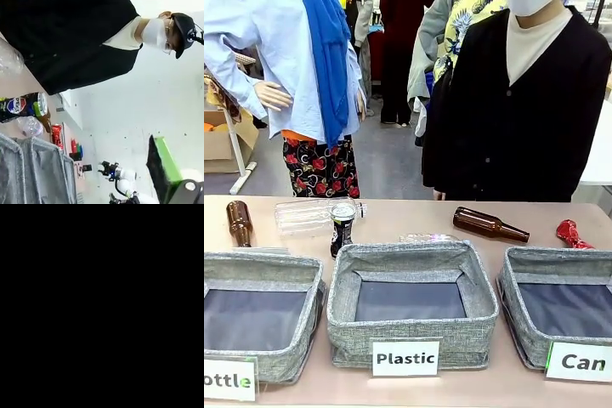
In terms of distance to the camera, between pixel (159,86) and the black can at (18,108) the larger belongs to pixel (159,86).
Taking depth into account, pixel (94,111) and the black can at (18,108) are 11.5 ft apart.
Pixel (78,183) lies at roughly 8.7 ft from the camera.
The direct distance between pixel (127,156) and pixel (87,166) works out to 2.8 ft.
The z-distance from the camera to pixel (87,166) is 10.2 ft.
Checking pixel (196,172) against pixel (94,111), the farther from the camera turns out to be pixel (94,111).
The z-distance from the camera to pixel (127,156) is 12.4 ft.
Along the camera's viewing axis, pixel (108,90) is 13.7 ft out.
